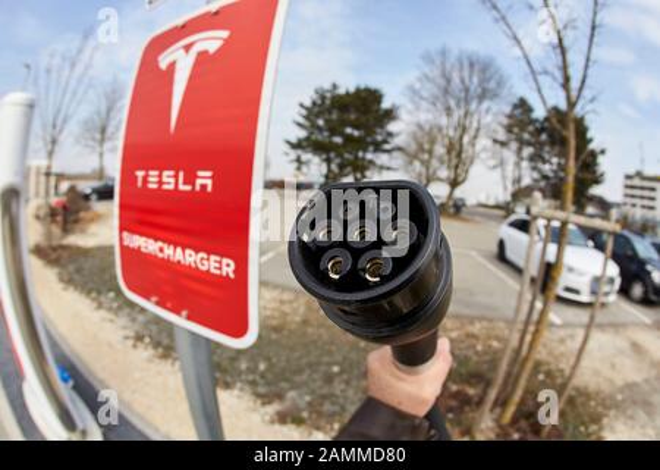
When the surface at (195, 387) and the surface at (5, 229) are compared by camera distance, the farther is the surface at (5, 229).
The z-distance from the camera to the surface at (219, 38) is 1.14 meters.
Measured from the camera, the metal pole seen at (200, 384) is 1.35 meters away.
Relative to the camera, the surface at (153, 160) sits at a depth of 1.27 meters.
